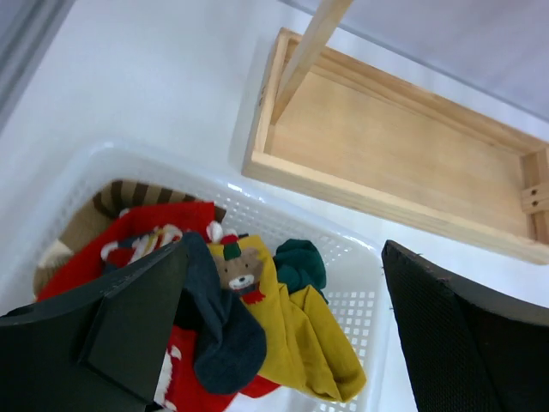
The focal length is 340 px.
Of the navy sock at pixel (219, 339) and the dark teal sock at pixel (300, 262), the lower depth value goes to the navy sock.
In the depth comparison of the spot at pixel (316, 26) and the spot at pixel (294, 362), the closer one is the spot at pixel (294, 362).
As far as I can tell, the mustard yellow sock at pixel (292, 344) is 31.4cm from the camera.
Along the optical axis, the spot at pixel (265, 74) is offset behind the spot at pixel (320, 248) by 13.7cm.
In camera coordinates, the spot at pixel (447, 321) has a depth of 9.0cm.
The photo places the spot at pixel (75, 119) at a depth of 41.4cm.
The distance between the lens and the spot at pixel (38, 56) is 42.6cm.
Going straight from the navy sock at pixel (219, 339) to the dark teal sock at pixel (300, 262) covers 12.9cm.
